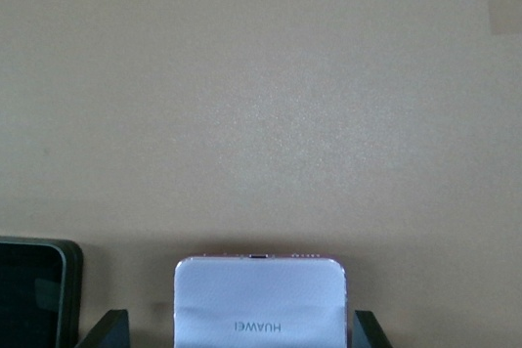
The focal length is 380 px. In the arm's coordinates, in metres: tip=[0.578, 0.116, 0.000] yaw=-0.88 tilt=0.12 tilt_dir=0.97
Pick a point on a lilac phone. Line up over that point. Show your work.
Lilac phone: pixel (260, 328)
Spot straight below the gripper: (241, 319)
Error right in the picture ~ 0.010 m
Error up in the picture ~ 0.001 m
Picture right, in the arm's axes = (cos(yaw), sin(yaw)) = (cos(-0.88), sin(-0.88)) = (0.637, -0.771)
Picture up, in the arm's axes = (-sin(yaw), cos(yaw)) = (0.771, 0.637)
Move = error right * picture right + error up * picture up = 0.010 * (0.637, -0.771) + 0.001 * (0.771, 0.637) = (0.007, -0.007) m
New position = tip + move = (0.578, 0.116) + (0.007, -0.007) = (0.585, 0.109) m
Distance to move = sqrt(0.007**2 + (-0.007)**2) = 0.010 m
Lined up before moving (within 0.02 m)? 0.010 < 0.02, so yes
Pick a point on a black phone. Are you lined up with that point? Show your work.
Black phone: pixel (8, 308)
Spot straight below the gripper: (241, 319)
Error right in the picture ~ -0.104 m
Error up in the picture ~ 0.006 m
Picture right, in the arm's axes = (cos(yaw), sin(yaw)) = (cos(-0.88), sin(-0.88)) = (0.637, -0.771)
Picture up, in the arm's axes = (-sin(yaw), cos(yaw)) = (0.771, 0.637)
Move = error right * picture right + error up * picture up = -0.104 * (0.637, -0.771) + 0.006 * (0.771, 0.637) = (-0.062, 0.084) m
New position = tip + move = (0.578, 0.116) + (-0.062, 0.084) = (0.516, 0.200) m
Distance to move = sqrt((-0.062)**2 + 0.084**2) = 0.104 m
Lined up (within 0.02 m)? 0.104 >= 0.02, so no
